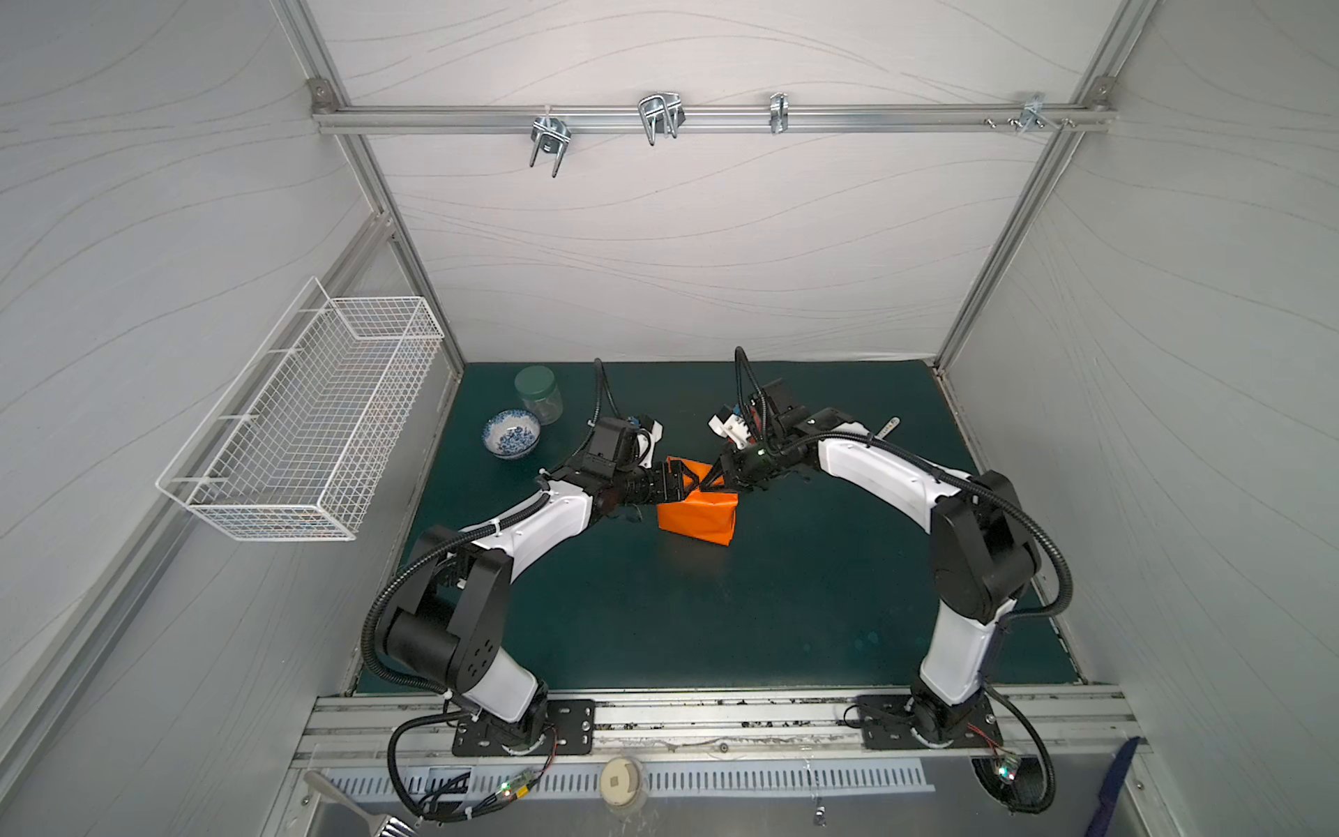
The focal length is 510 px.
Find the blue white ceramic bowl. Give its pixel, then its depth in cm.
(511, 434), 109.4 cm
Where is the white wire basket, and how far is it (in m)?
(284, 450), 0.682 m
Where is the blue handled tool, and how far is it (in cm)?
(1107, 795), 70.3 cm
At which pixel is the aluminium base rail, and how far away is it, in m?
(333, 726), 0.764 m
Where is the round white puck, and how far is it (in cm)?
(620, 776), 62.0 cm
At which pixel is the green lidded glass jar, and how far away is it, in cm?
(537, 386), 105.6 cm
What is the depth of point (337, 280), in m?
0.810
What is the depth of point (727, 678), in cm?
78.9
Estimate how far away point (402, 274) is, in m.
1.042
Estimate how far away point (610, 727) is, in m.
0.762
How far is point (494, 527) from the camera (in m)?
0.502
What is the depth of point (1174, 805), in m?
0.701
